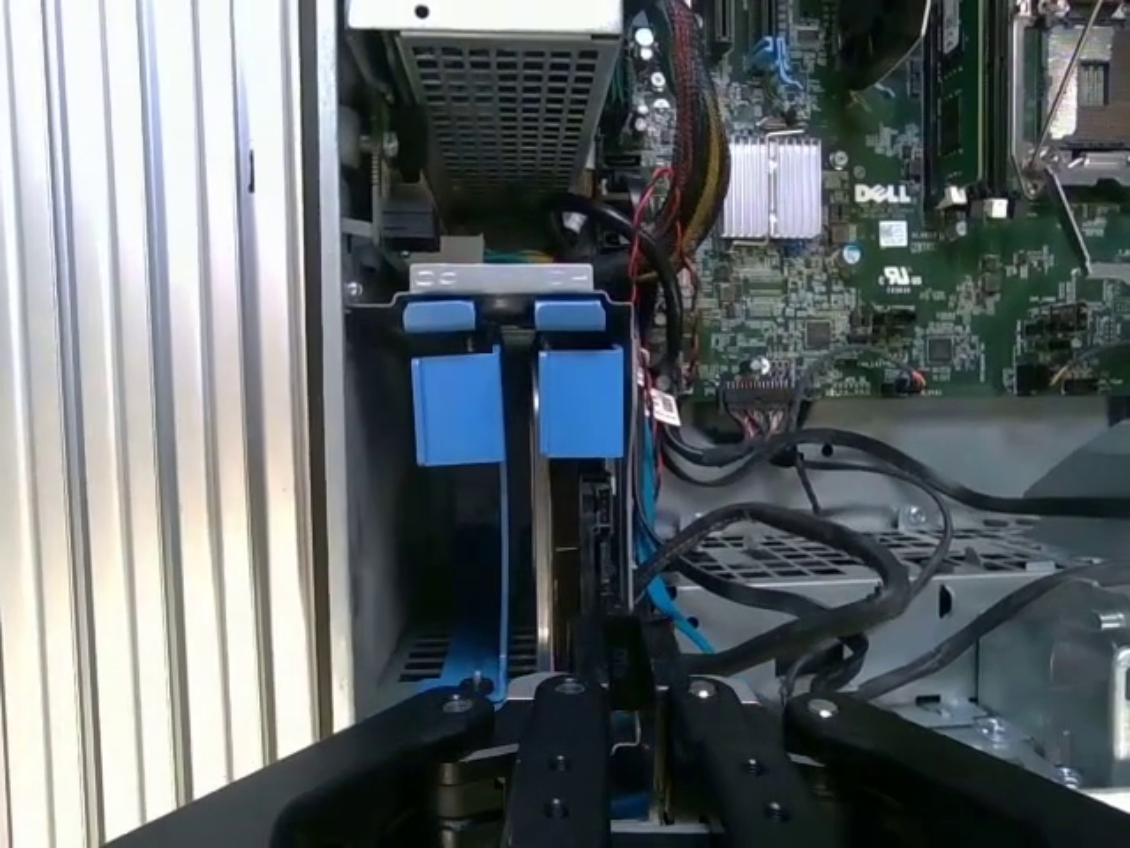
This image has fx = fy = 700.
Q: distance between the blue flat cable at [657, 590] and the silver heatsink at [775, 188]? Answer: ~19.0 centimetres.
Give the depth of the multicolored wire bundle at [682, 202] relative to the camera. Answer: ~24.7 centimetres.
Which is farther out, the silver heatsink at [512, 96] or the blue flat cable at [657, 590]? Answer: The blue flat cable.
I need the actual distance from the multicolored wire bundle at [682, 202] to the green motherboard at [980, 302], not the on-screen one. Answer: ~17.1 centimetres.
